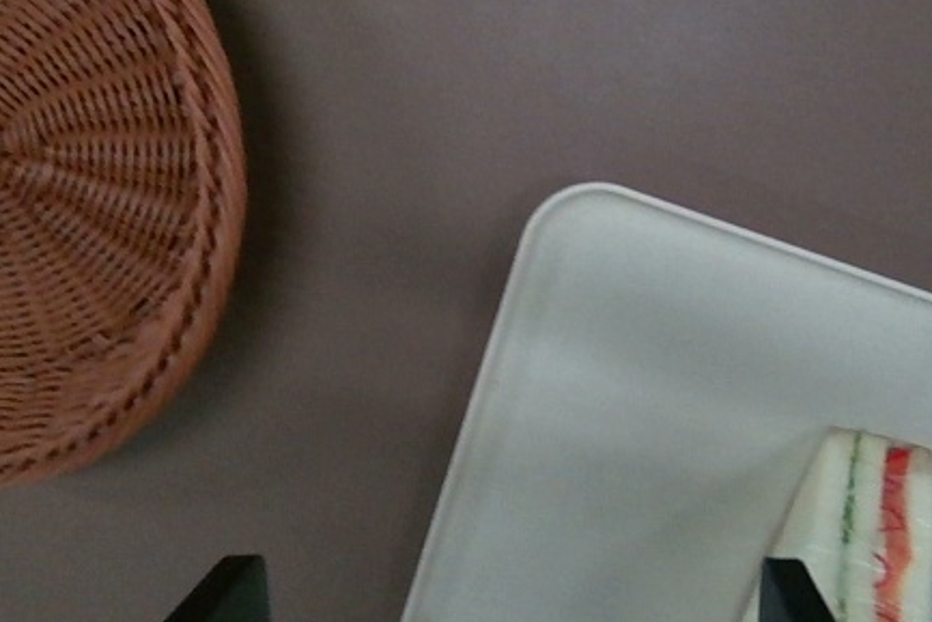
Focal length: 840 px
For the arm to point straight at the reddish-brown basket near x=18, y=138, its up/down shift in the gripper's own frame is 3.5 inches up.
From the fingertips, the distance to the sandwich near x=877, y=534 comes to 9.0 inches.
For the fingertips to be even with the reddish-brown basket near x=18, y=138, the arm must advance 8.8 inches.
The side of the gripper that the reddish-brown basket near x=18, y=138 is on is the left.
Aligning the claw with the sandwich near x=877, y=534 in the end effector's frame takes 5.3 inches right and 2.9 inches down.
